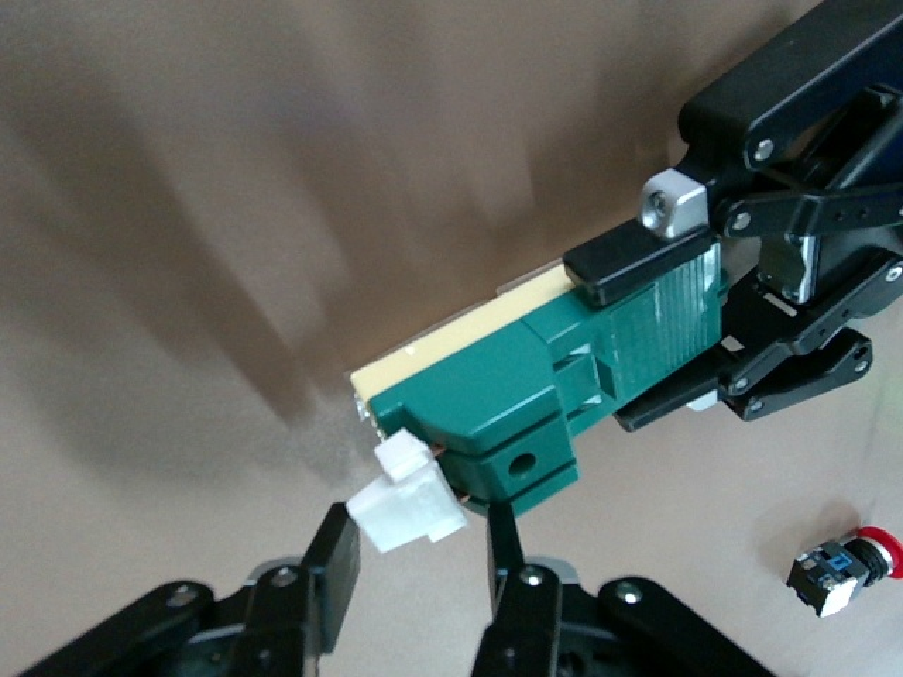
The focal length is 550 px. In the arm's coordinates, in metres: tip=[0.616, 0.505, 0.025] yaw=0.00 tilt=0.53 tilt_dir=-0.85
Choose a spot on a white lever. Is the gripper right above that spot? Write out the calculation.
White lever: pixel (409, 508)
Going straight down, the gripper lands at: (387, 464)
Offset right in the image ≈ -0.005 m (measured parallel to the ground, though from here the point appears right of the landing spot)
Offset up in the image ≈ 0.022 m (measured parallel to the ground, though from here the point appears below the landing spot)
Image right, in the arm's axes = (cos(yaw), sin(yaw)) = (cos(0.00), sin(0.00)) = (1.000, 0.000)
Image up, in the arm's axes = (-sin(yaw), cos(yaw)) = (0.000, 1.000)
Move = offset right × image right + offset up × image up = -0.005 × (1.000, 0.000) + 0.022 × (0.000, 1.000) = (-0.005, 0.022) m
Target = tip + move = (0.616, 0.505) + (-0.005, 0.022) = (0.611, 0.527) m
Length of the move = √((-0.005)² + 0.022²) = 0.023 m
Lined up (within 0.02 m)? 0.023 ≥ 0.02, so no
